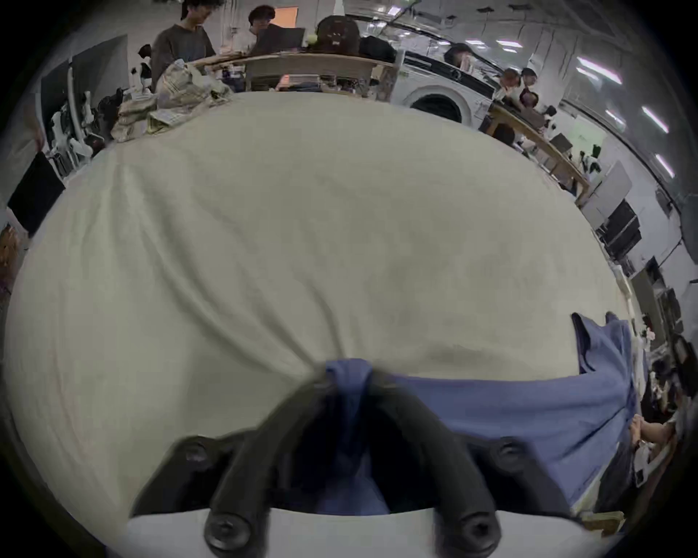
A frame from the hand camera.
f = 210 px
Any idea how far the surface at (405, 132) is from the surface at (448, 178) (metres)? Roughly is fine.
It comes to 0.17 metres.
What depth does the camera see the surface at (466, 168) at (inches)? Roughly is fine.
It's about 11 inches away.
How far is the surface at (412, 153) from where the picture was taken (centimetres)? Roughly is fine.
About 26 centimetres.
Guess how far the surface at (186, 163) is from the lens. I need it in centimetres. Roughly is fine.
Around 17 centimetres.
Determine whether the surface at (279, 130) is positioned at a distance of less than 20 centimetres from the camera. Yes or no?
no
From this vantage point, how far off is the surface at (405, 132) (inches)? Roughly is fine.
About 13 inches.
